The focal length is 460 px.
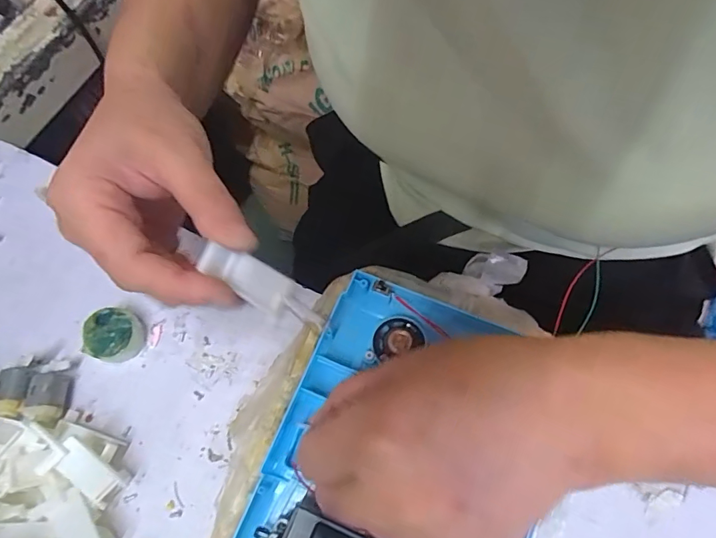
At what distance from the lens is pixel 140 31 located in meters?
0.267

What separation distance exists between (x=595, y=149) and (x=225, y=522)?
243 millimetres

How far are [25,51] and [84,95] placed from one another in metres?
0.052

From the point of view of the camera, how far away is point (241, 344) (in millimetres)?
293

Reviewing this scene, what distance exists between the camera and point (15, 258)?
0.321m

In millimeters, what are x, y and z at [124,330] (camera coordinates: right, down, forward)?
(-145, 39, 280)

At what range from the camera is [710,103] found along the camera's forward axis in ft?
0.548

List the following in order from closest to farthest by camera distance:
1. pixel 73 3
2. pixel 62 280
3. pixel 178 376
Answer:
pixel 178 376 < pixel 62 280 < pixel 73 3

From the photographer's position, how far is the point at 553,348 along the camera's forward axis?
175 mm

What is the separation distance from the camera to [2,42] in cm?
38.0

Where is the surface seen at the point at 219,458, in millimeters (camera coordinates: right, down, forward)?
(-82, 113, 264)

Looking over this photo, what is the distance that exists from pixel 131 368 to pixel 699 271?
1.392 feet

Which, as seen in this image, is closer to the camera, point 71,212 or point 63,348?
point 71,212

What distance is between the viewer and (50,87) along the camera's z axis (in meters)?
0.396

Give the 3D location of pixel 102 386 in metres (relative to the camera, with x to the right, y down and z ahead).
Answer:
(-0.160, 0.074, 0.282)

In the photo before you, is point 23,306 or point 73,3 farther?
point 73,3

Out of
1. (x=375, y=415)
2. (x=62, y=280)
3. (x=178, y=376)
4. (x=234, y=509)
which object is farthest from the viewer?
(x=62, y=280)

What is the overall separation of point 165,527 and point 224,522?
2.23 inches

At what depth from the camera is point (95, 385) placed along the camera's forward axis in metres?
0.282

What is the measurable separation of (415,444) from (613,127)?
0.147 meters

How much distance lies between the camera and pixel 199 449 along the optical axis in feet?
0.874

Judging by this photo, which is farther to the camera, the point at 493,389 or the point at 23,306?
the point at 23,306

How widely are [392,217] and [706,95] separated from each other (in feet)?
0.808
